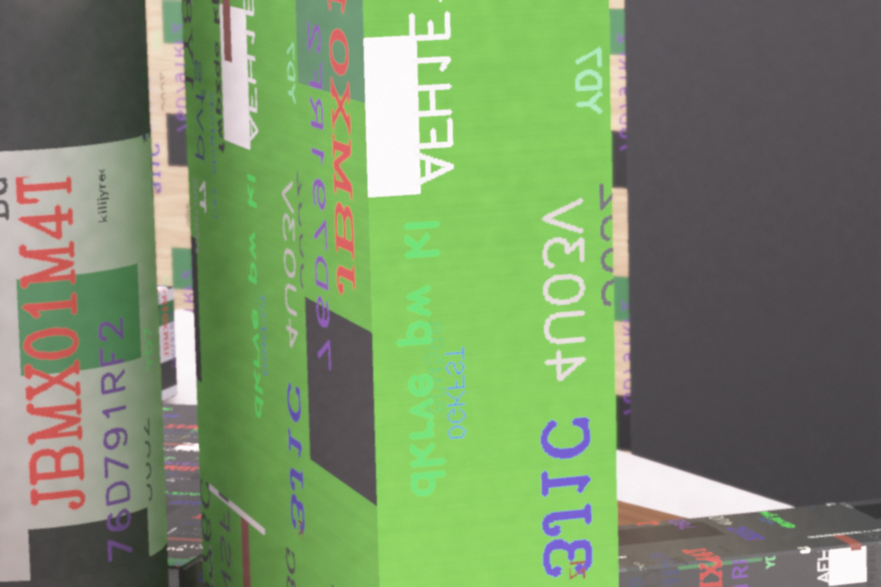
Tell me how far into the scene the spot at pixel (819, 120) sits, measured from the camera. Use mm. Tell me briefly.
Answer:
Around 1433 mm.
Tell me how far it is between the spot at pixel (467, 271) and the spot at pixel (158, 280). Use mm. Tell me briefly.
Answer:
It's about 3120 mm.
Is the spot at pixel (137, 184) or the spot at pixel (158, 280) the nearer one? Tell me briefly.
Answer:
the spot at pixel (137, 184)
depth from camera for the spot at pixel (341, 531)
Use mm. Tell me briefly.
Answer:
I'd estimate 736 mm.
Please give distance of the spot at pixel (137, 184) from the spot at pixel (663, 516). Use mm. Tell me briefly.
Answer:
281 mm
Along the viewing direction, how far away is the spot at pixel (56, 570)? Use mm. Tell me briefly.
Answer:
I'd say 804 mm.
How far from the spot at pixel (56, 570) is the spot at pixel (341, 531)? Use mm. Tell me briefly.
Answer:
Around 103 mm.
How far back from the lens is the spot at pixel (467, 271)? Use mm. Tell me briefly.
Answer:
Around 705 mm.
